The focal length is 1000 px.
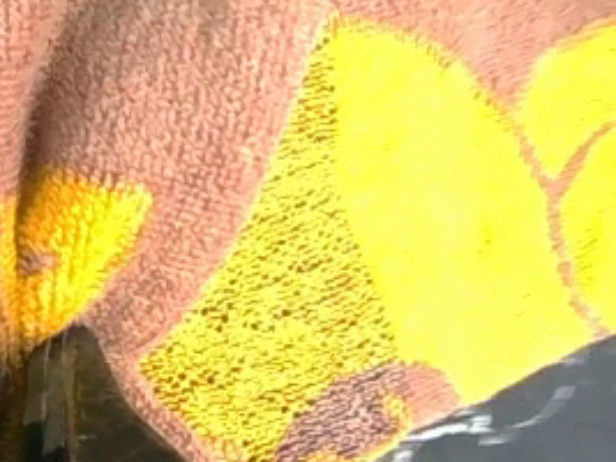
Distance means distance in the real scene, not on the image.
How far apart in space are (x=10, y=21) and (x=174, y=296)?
0.047m

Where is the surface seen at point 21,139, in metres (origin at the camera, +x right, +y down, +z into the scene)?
(-0.038, -0.012, 0.128)

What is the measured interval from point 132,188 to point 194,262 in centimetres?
1.7

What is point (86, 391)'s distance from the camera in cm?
10.8

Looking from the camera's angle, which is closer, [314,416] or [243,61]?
[243,61]

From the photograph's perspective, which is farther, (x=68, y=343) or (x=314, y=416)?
(x=314, y=416)

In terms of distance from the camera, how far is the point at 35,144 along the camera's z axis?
13.1cm

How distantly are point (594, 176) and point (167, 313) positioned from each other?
115 mm

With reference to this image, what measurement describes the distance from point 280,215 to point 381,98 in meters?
0.030

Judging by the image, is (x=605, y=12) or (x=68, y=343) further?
(x=605, y=12)

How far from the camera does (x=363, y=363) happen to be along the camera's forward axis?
18.8 centimetres

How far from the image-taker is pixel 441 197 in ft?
0.648

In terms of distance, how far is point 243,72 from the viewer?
0.140m

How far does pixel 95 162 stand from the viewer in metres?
0.132

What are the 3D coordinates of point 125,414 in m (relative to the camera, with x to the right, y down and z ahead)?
(-0.019, 0.019, 0.102)

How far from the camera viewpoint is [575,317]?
23.0 cm

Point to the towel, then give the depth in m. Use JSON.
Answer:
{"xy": [381, 174], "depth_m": 0.187}

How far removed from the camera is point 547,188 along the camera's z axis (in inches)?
8.61
